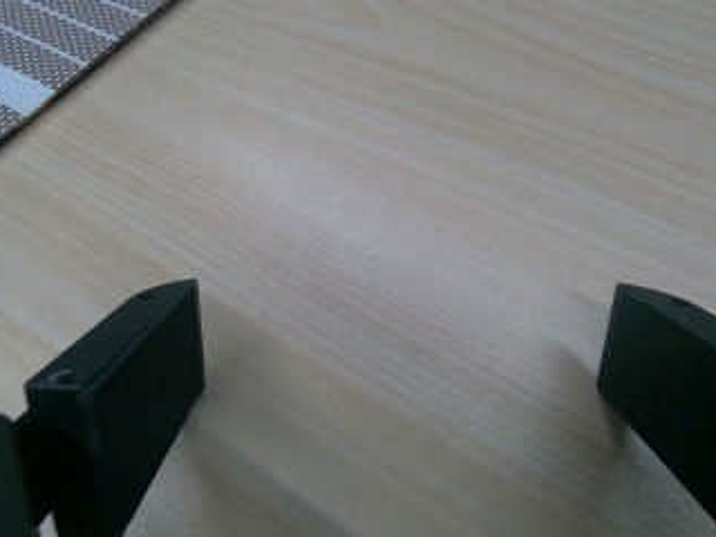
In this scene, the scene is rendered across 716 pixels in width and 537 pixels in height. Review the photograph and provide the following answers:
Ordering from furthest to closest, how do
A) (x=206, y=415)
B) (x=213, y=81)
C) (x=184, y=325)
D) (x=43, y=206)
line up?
(x=213, y=81) → (x=43, y=206) → (x=206, y=415) → (x=184, y=325)

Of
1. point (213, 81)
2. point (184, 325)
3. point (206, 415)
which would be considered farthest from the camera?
point (213, 81)

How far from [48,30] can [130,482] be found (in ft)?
0.495

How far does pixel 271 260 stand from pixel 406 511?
6.1 centimetres

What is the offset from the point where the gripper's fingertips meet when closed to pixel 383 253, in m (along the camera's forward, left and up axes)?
(0.004, 0.001, 0.010)

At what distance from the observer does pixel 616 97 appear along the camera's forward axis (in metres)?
0.142

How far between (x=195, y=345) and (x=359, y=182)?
6.3cm

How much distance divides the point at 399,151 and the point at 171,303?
7.9cm

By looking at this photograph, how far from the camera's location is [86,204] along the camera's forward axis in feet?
0.401

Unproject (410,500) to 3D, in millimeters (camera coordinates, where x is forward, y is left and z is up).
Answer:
(92, -10, -44)

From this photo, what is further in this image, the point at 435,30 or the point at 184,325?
the point at 435,30

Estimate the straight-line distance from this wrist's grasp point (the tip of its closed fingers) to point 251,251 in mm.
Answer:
35

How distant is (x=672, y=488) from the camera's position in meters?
0.093

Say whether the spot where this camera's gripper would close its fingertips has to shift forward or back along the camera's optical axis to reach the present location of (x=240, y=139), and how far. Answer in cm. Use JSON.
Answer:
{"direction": "forward", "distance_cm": 2.0}

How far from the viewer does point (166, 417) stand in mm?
72

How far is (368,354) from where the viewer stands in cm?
10.5

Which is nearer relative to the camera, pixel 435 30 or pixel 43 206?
pixel 43 206

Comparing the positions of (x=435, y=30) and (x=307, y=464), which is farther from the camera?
(x=435, y=30)

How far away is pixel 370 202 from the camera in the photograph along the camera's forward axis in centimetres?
12.4

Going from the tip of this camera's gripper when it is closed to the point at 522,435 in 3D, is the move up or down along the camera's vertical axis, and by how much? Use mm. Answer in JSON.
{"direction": "down", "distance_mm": 27}

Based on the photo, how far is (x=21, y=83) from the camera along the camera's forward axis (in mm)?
139

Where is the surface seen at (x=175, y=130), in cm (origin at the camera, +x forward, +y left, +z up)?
(13.4, 5.1, 3.8)

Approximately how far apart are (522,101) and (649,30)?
0.187 feet

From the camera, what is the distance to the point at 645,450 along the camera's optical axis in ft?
0.315

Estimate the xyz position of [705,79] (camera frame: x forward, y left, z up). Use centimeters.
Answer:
(14.6, -10.5, 5.7)

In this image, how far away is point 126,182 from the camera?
12.5cm

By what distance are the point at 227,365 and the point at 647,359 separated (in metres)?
0.078
